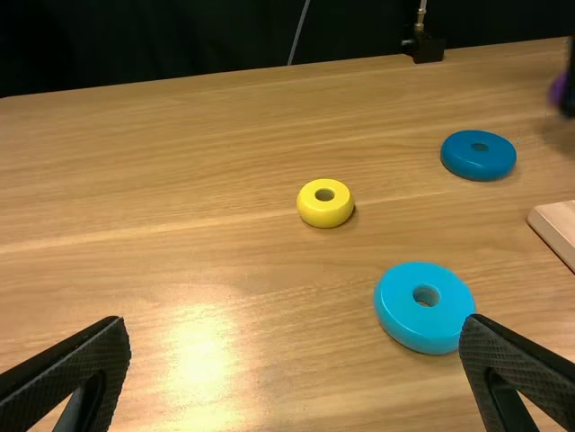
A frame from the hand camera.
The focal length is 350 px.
How far into the scene is point 355,336, counting from the camera?
22.3 cm
Range to point 488,112?
42.2 cm
Which has the lower depth value, point 532,126 or point 279,13?
point 532,126
What depth does the camera see point 91,166 at?
38.9 cm
Depth reading at point 99,142?
42.5 cm
